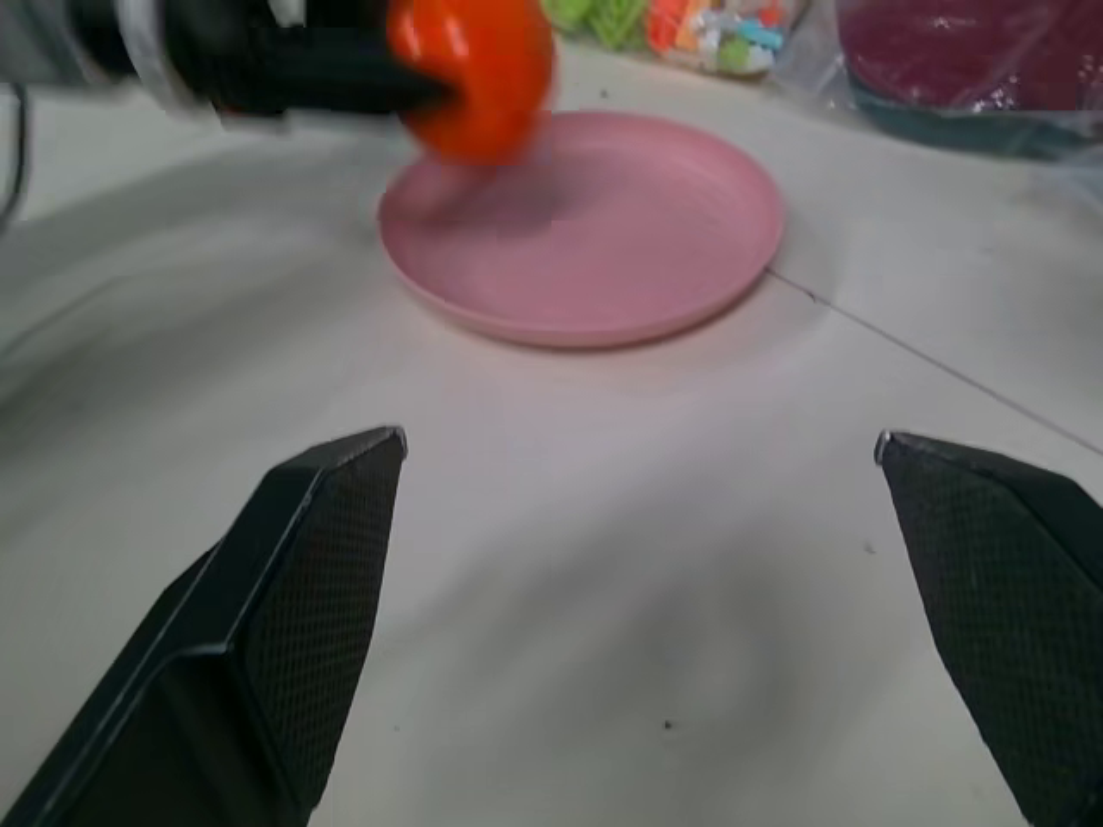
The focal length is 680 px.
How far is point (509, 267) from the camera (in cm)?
33.0
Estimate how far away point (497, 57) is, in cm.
24.5
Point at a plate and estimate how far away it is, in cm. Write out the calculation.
Pixel: (604, 233)
Endpoints: (380, 230), (783, 230)
Size in the image = 783 - 380 = 403 px
Physical size ≈ 19.5 cm
Depth = focal length × physical size / size in the image = 680 × 19.5 / 403 = 32.9 cm
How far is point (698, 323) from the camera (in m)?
0.301
